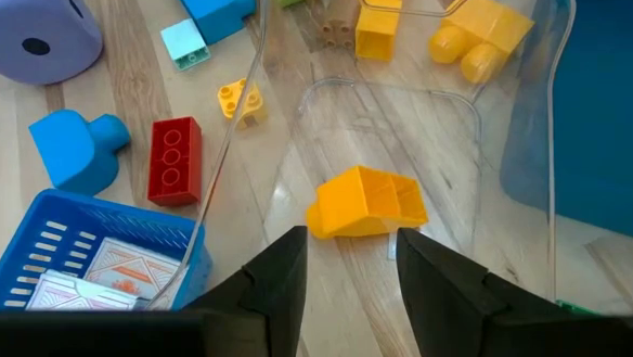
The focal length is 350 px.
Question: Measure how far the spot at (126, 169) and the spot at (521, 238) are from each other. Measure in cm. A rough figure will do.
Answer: Close to 31 cm.

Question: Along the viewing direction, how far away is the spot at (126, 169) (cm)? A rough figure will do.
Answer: I'd say 29 cm.

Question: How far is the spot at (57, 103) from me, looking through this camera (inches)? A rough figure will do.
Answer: Roughly 13 in.

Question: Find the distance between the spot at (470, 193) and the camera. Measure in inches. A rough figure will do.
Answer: About 10 in from the camera.

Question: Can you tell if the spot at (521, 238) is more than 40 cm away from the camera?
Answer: No.

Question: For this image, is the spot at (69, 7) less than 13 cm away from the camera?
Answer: No.

